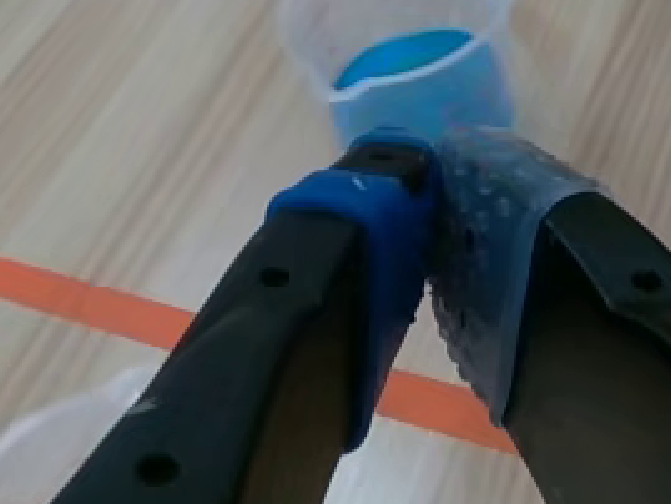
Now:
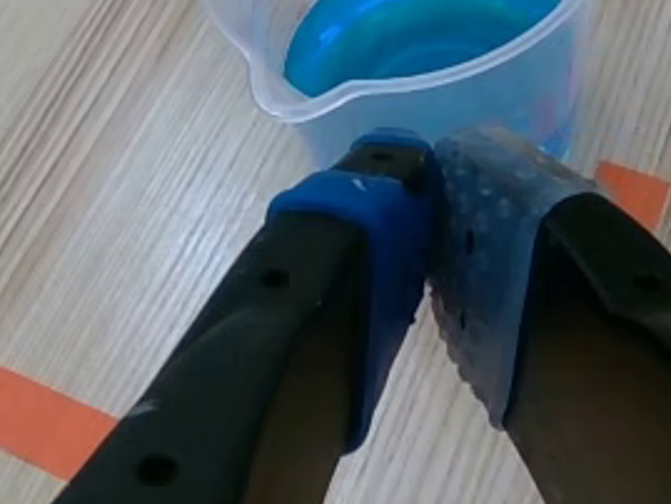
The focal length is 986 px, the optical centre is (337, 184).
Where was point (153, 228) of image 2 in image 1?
[246, 214]
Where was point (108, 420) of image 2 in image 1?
hidden
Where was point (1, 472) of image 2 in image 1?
[153, 358]
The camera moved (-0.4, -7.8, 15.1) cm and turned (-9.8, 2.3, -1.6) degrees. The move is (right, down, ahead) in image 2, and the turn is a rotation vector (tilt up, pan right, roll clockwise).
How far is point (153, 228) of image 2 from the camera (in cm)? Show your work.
In image 1: (246, 214)
Lens distortion: small
Without the rotation = (246, 214) rotated by (9.8, -2.3, 1.6) degrees = (206, 41)
Parallax in y = 41 - 228 = -187 px
Pixels from centre = 41 - 184 = -143 px
Depth = (focal length * move down - pixels from centre * move ahead) / parallax = (986 * (-7.8) - (-143) * 15.1) / (-187) = (-7690.8 - (-2159.3)) / (-187) = -5531.5 / (-187) = 29.6 cm
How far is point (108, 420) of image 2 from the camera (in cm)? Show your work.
In image 1: hidden, so can't triangulate
Depth ~ 26.2 cm
